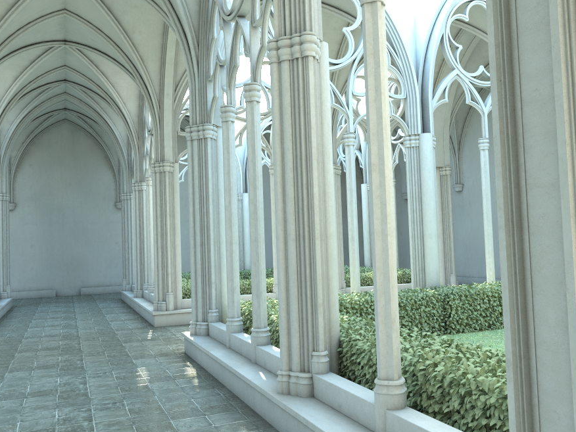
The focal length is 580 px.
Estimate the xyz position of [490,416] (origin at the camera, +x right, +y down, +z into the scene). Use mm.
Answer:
(1473, 1461, 4230)

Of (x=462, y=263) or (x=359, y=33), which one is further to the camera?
(x=462, y=263)

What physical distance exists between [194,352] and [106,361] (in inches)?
62.1

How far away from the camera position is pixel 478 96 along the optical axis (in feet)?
41.8

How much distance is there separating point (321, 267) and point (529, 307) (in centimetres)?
322

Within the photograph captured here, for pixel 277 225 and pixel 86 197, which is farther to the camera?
pixel 86 197

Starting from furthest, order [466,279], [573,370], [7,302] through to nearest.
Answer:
[466,279]
[7,302]
[573,370]

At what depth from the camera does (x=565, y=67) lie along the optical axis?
2.52m

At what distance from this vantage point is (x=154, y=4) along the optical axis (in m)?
11.1

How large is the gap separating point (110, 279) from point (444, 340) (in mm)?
22950

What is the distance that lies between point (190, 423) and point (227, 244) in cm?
317

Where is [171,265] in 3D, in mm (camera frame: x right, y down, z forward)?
(-2900, 1242, 14553)

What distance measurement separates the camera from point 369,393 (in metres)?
5.01

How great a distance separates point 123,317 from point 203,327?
7.25m

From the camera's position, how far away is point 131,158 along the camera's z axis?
2215 centimetres

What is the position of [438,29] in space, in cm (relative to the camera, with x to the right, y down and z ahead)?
(321, -397, 1234)

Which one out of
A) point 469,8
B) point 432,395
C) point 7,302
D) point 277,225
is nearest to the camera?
point 432,395

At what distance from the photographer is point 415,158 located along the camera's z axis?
1206 centimetres

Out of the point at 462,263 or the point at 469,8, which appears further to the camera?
the point at 462,263

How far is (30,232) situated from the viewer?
25.3m

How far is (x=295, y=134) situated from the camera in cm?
608

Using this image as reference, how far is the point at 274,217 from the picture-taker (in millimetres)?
15848

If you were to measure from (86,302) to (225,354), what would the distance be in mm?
15291
